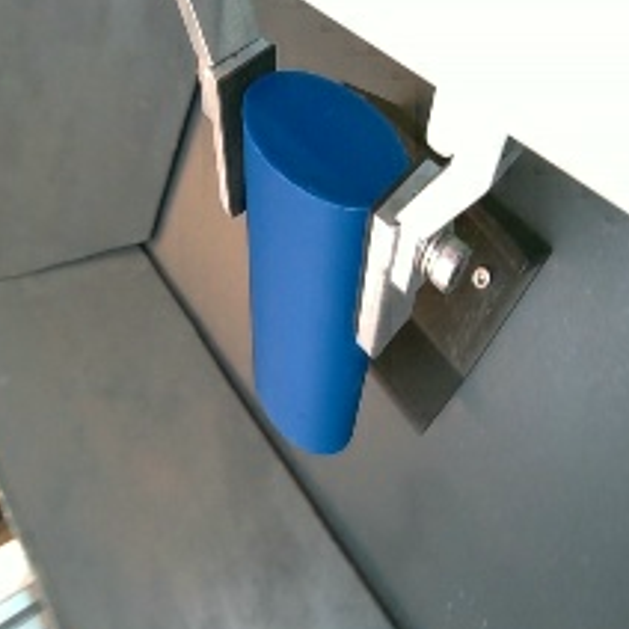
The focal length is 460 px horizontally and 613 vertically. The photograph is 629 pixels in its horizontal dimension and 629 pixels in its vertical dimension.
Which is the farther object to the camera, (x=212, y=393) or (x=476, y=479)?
(x=212, y=393)

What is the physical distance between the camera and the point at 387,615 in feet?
1.16

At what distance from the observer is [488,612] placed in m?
0.31

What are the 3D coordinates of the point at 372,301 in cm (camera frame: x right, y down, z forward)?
(1.5, -0.3, 12.3)

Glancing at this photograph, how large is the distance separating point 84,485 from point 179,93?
0.892 feet

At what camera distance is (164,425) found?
15.95 inches

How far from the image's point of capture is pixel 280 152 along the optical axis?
0.12 m

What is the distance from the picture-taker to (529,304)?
0.28 meters

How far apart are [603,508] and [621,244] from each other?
113 mm

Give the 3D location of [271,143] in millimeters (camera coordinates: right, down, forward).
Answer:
(-11, -33, 121)

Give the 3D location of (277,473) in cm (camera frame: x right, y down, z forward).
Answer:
(-3.2, 10.1, 38.7)

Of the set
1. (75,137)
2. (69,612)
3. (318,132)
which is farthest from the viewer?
(75,137)

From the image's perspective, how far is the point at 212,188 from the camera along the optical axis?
415 millimetres

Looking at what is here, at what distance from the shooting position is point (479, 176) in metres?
0.09

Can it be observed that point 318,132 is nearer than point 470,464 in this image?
Yes

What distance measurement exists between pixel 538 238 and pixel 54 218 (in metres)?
0.42

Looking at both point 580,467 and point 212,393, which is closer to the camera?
point 580,467

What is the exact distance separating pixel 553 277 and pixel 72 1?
0.39 meters

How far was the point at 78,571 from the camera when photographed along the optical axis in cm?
36.7

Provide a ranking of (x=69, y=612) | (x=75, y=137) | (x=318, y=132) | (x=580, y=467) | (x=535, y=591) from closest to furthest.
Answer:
1. (x=318, y=132)
2. (x=580, y=467)
3. (x=535, y=591)
4. (x=69, y=612)
5. (x=75, y=137)

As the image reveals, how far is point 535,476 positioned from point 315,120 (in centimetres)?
24.0

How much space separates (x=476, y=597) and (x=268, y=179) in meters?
0.29

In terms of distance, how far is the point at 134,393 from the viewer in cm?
41.6
